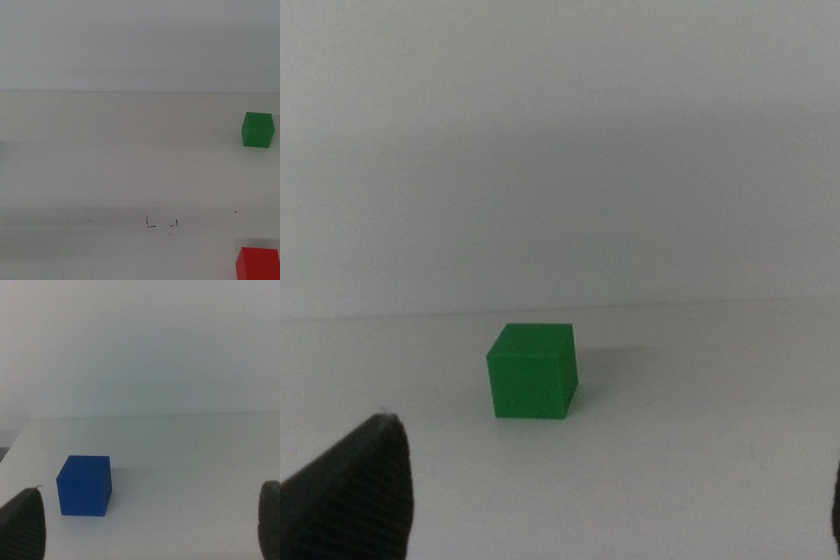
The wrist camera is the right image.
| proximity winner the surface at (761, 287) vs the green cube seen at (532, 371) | the green cube seen at (532, 371) |
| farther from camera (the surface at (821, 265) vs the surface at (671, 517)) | the surface at (821, 265) |
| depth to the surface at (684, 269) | 25.2 in |
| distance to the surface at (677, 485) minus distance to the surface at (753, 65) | -6.0 in |
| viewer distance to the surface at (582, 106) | 23.3 in |
